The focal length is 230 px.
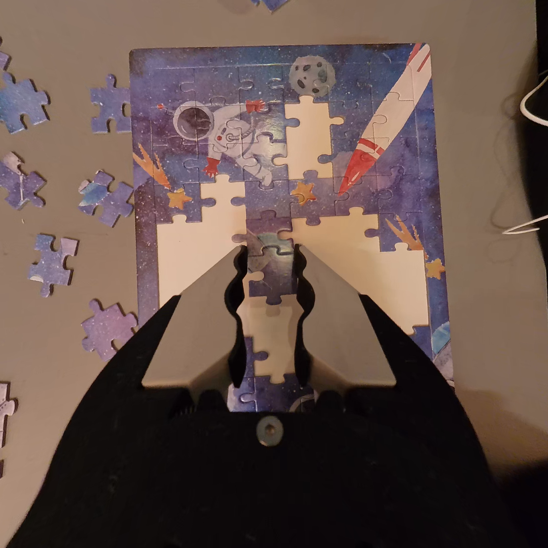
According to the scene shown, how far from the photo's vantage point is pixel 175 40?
16.4cm

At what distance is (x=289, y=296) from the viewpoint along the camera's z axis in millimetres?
161

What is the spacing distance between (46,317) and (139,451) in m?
0.168

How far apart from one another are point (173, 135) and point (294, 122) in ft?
0.283

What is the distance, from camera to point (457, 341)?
0.164 meters

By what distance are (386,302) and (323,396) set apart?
123 mm

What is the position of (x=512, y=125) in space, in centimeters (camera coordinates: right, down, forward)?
(17.6, -10.9, 16.9)

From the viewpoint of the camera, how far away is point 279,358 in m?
0.160

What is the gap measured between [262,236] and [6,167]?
7.13 inches

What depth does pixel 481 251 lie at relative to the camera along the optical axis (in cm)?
16.6

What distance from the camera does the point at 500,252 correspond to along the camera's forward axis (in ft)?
0.547

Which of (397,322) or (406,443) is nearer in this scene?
(406,443)

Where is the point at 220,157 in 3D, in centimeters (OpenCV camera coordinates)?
(-3.8, -8.2, 16.2)

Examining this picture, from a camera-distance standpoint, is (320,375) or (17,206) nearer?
(320,375)

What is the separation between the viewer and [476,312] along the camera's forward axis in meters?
0.165

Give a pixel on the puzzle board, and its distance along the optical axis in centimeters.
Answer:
(142,267), 15.9 centimeters

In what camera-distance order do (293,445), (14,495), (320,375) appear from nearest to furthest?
(293,445)
(320,375)
(14,495)

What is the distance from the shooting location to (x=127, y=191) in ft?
0.525
